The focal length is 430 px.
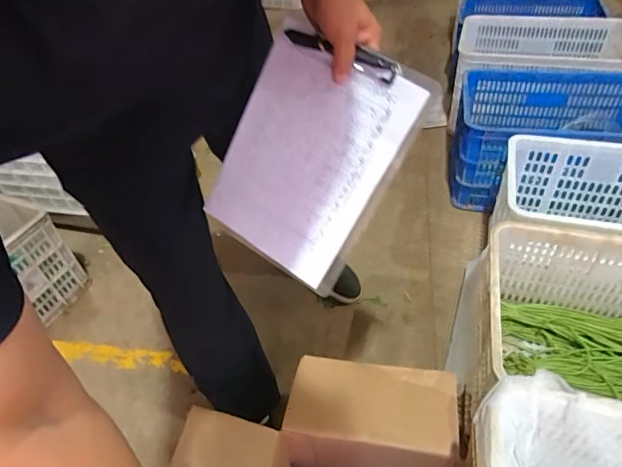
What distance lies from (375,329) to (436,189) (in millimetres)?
652

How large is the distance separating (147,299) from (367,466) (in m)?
0.848

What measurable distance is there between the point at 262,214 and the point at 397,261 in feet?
2.669

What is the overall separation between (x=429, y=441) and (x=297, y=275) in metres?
0.337

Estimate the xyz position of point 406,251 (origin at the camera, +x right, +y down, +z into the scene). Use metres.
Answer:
(0.307, 0.057, 1.381)

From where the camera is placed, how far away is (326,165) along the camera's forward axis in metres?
0.570

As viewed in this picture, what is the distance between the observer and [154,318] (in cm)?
128.3

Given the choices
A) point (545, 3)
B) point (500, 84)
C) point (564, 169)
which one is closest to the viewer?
point (564, 169)

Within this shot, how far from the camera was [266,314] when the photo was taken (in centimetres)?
121.9

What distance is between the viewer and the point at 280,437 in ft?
2.291

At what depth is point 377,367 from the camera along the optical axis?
0.779 metres

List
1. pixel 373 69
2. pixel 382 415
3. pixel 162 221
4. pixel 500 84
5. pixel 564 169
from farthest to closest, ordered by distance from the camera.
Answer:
pixel 500 84 → pixel 564 169 → pixel 382 415 → pixel 162 221 → pixel 373 69

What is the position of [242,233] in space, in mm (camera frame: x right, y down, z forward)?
(-100, 1, 629)

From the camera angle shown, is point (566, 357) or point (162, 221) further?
point (566, 357)

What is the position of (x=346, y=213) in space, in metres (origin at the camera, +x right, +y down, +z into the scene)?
(0.047, -0.027, 0.572)

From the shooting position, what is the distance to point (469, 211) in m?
1.475

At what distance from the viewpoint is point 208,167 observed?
2.605 ft

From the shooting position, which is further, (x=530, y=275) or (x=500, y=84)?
(x=500, y=84)

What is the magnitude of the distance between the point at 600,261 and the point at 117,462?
1029mm

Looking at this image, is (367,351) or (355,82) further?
(367,351)

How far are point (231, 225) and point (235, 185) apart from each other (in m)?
0.060

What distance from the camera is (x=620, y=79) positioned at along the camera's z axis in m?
1.550

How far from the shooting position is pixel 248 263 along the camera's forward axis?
1298 mm
